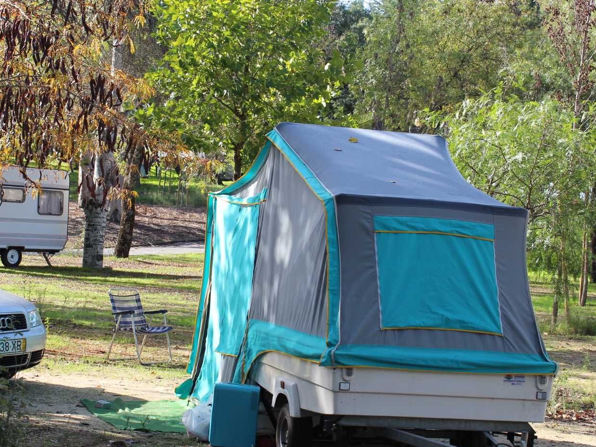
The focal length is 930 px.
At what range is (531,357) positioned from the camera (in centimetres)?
709

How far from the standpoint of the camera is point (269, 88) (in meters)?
14.4

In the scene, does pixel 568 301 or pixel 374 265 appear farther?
pixel 568 301

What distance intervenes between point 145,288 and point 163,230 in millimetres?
21889

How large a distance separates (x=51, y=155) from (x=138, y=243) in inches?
1059

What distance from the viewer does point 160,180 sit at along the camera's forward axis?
61.5m

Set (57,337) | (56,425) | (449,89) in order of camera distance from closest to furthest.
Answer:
(56,425)
(57,337)
(449,89)

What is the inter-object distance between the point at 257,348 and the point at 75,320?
840 centimetres

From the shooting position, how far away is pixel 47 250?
29.1 meters

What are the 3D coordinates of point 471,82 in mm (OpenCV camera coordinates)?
(6141, -4997, 33109)

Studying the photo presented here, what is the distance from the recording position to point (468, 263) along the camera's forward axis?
722 cm

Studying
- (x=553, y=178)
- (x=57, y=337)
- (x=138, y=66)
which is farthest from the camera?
(x=138, y=66)

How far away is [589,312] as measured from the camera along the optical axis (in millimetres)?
22735

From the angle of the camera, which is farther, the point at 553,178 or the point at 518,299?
the point at 553,178

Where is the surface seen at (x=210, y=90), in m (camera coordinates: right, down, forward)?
(-1.36, -2.07, 14.34)

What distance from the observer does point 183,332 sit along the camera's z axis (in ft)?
52.7

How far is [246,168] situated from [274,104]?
1.46m

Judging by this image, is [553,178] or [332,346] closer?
[332,346]

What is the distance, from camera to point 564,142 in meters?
16.6

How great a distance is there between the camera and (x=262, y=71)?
14317 millimetres

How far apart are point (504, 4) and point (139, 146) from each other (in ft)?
84.0

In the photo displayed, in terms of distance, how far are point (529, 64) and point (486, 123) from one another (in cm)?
1197

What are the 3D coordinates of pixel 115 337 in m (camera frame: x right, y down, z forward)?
(-2.80, 1.74, 14.19)
